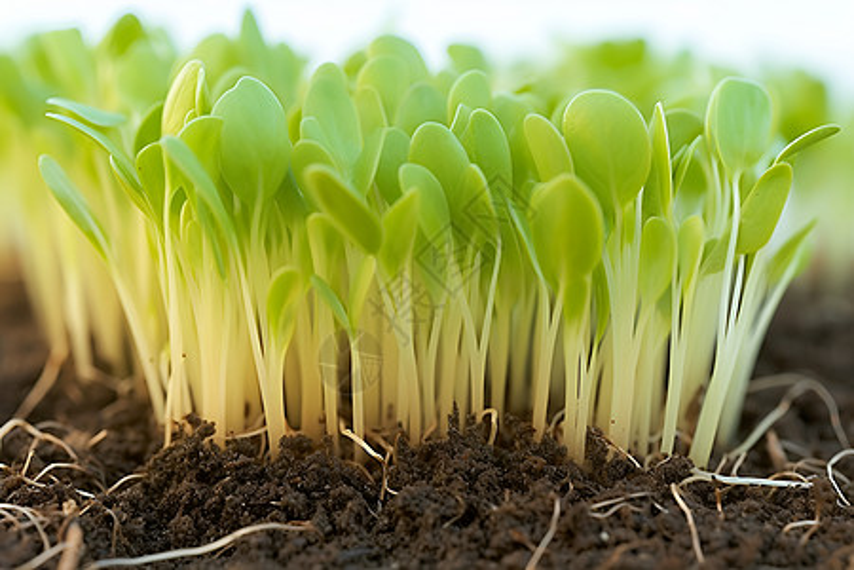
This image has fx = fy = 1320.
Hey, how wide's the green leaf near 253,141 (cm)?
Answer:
0.9 centimeters
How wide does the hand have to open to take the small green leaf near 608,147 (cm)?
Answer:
1.1 centimeters
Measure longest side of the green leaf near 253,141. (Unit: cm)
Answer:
1.7 centimeters
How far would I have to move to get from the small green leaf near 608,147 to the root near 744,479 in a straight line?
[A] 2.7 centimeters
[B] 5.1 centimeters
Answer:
B
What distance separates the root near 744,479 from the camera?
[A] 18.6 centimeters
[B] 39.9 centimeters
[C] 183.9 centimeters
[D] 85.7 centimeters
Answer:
A
